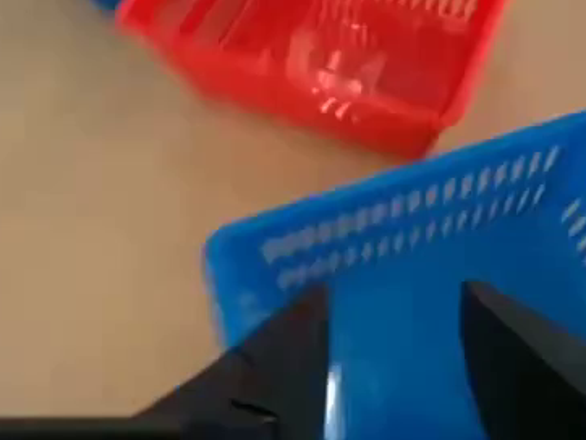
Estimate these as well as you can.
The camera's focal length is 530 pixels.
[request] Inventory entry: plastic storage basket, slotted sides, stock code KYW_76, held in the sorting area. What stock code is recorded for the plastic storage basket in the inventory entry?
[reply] KYW_76
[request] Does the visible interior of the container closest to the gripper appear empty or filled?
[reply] It appears empty.
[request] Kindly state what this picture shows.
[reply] The picture shows a blurred view of a blue basket and a red container on a tan surface, with dark gripper fingers in the foreground.
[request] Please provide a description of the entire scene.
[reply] A blue plastic basket with slotted sides occupies the lower right of the view, and a red plastic container with slots lies beyond it on a tan surface. Dark gripper fingers extend into the view from the bottom edge. The image is noticeably blurred.
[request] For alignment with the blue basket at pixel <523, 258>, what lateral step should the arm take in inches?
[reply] 2.3 inches right.
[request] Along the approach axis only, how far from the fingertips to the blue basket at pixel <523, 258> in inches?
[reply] ~4.6 inches.
